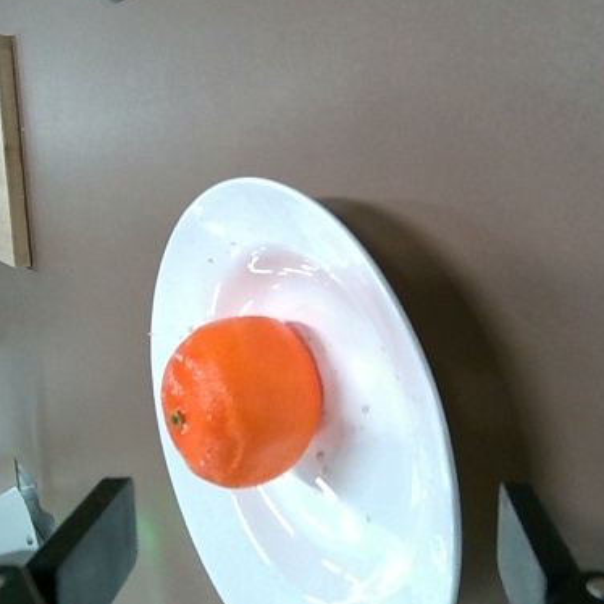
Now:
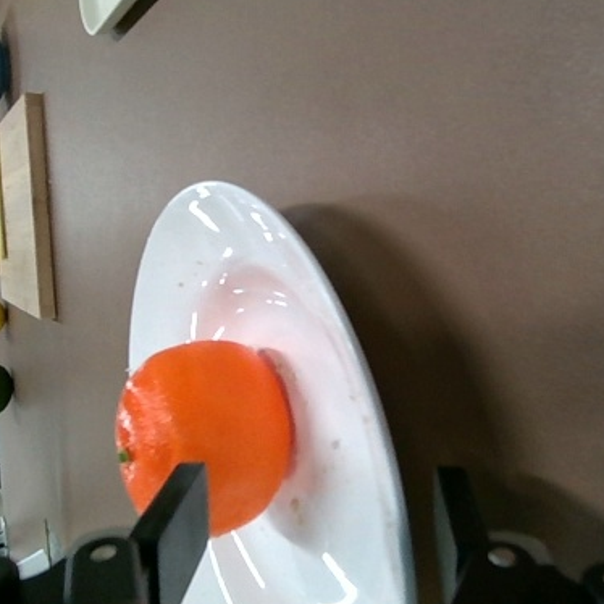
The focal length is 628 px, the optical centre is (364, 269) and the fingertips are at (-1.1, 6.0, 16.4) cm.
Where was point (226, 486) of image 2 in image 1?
[271, 444]
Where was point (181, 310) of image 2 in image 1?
[208, 283]
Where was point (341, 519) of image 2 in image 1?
[370, 472]
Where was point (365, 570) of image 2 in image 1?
[398, 517]
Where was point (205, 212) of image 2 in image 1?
[244, 202]
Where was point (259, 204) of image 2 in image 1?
[304, 200]
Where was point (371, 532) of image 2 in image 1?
[405, 488]
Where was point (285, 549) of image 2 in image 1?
[311, 497]
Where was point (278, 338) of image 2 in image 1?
[308, 314]
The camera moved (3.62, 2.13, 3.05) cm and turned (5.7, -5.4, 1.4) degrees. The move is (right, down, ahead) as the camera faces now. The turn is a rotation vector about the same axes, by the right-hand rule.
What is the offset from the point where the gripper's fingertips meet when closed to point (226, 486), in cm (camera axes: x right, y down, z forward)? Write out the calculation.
In image 1: (271, 444)
Lens distortion: small
With the camera's turn undone = (271, 444) rotated by (-5.7, 5.4, -1.4) degrees = (334, 513)
Parallax in x = 334 - 226 = 108 px
Pixels from centre = 334 - 364 = -30 px
Depth = (focal length * move right - pixels from centre * move ahead) / parallax = (628 * 3.62 - (-30) * 3.05) / 108 = (2273.36 - (-91.5)) / 108 = 2364.86 / 108 = 21.9 cm
Right of the camera = (x - centre x) * depth / focal length = (226 - 364) * 21.9 / 628 = -4.8 cm
Down from the camera = (y - centre y) * depth / focal length = (486 - 269) * 21.9 / 628 = 7.6 cm
Offset = (right, down, depth) - fingertips = (-4.8, 7.6, 21.9) - (-1.1, 6.0, 16.4) = (-3.7, 1.6, 5.5) cm
Between the fingers? no
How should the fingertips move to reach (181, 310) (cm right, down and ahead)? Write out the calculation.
In image 1: (208, 283)
Lens distortion: small
With the camera's turn undone = (208, 283) rotated by (-5.7, 5.4, -1.4) degrees = (270, 348)
Parallax in x = 270 - 181 = 89 px
Pixels from centre = 270 - 364 = -94 px
Depth = (focal length * move right - pixels from centre * move ahead) / parallax = (628 * 3.62 - (-94) * 3.05) / 89 = (2273.36 - (-286.7)) / 89 = 2560.06 / 89 = 28.8 cm
Right of the camera = (x - centre x) * depth / focal length = (181 - 364) * 28.8 / 628 = -8.4 cm
Down from the camera = (y - centre y) * depth / focal length = (310 - 269) * 28.8 / 628 = 1.9 cm
Offset = (right, down, depth) - fingertips = (-8.4, 1.9, 28.8) - (-1.1, 6.0, 16.4) = (-7.3, -4.1, 12.4) cm
Between the fingers? no
